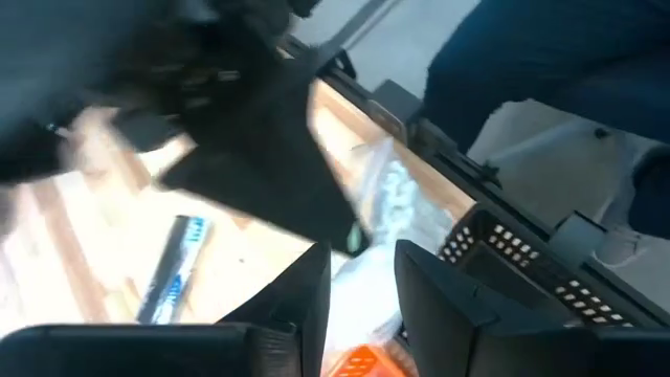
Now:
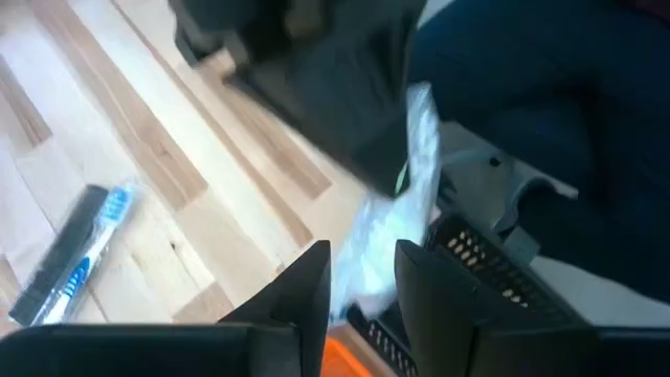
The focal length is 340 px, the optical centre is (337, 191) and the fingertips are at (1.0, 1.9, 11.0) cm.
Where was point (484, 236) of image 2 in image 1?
[518, 229]
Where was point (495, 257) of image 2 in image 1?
[535, 252]
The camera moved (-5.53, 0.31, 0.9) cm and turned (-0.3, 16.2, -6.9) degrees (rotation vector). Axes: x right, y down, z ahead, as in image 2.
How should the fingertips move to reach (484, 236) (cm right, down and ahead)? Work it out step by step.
Match in image 1: (518, 229)
Lens distortion: small
With the camera's turn undone = (518, 229) rotated by (0.3, -16.2, 6.9) degrees = (403, 238)
Disparity in x = 403 - 484 = -81 px
Pixels from centre = 403 - 337 = 66 px
Depth = (focal length × move right - pixels from centre × move ahead) / disparity = (340 × (-5.53) - 66 × 0.9) / (-81) = (-1880.2 - 59.4) / (-81) = -1939.6 / (-81) = 23.9 cm
Right of the camera = (x - centre x) × depth / focal length = (484 - 337) × 23.9 / 340 = 10.3 cm
Down from the camera = (y - centre y) × depth / focal length = (236 - 191) × 23.9 / 340 = 3.2 cm
From the fingertips = (right, down, depth) - fingertips = (10.3, 3.2, 23.9) - (1.0, 1.9, 11.0) = (9.3, 1.3, 12.9) cm
Between the fingers? no
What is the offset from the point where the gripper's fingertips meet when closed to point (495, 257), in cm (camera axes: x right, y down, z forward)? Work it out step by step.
Match in image 1: (535, 252)
Lens distortion: small
With the camera's turn undone = (535, 252) rotated by (0.3, -16.2, 6.9) degrees = (415, 259)
Disparity in x = 415 - 495 = -80 px
Pixels from centre = 415 - 337 = 78 px
Depth = (focal length × move right - pixels from centre × move ahead) / disparity = (340 × (-5.53) - 78 × 0.9) / (-80) = (-1880.2 - 70.2) / (-80) = -1950.4 / (-80) = 24.4 cm
Right of the camera = (x - centre x) × depth / focal length = (495 - 337) × 24.4 / 340 = 11.3 cm
Down from the camera = (y - centre y) × depth / focal length = (257 - 191) × 24.4 / 340 = 4.7 cm
From the fingertips = (right, down, depth) - fingertips = (11.3, 4.7, 24.4) - (1.0, 1.9, 11.0) = (10.3, 2.8, 13.4) cm
Between the fingers? no
